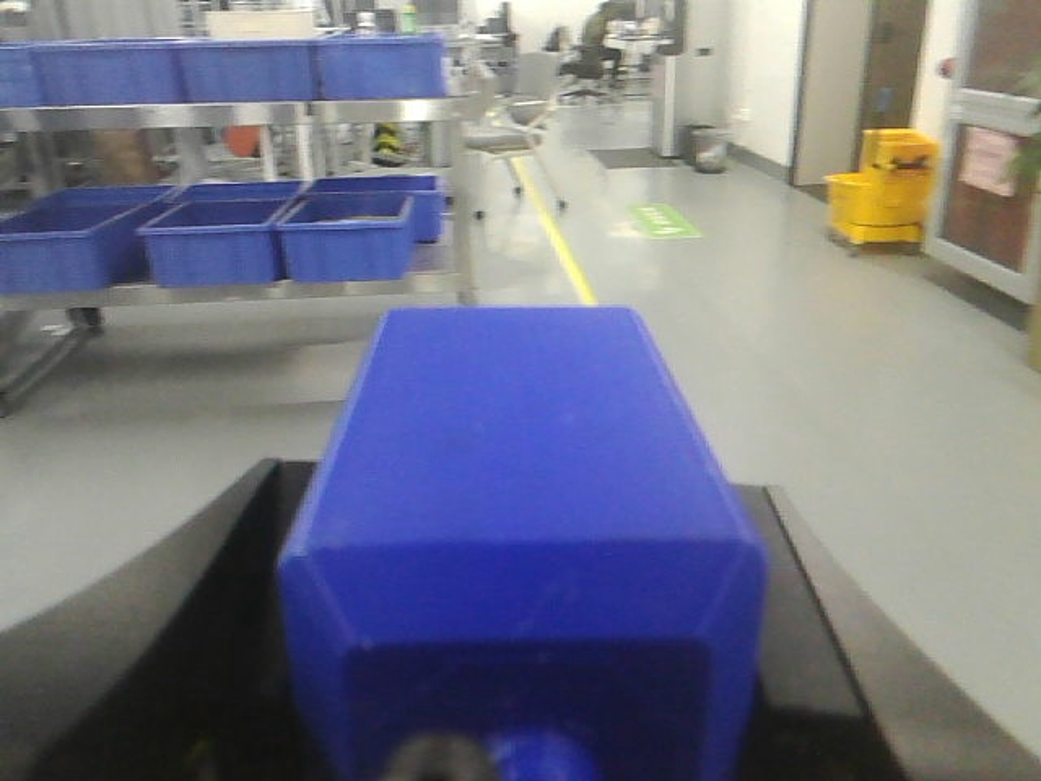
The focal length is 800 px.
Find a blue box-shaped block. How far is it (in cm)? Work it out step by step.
Pixel: (522, 549)
Edges: (287, 545), (762, 545)
Size in the image = 762 - 287 = 475 px
Real size ≈ 4.3 cm
Depth = focal length × real size / size in the image = 800 × 4.3 / 475 = 7.2 cm
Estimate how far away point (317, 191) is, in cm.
262.2
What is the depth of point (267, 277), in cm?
220.6
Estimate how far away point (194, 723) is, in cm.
8.0
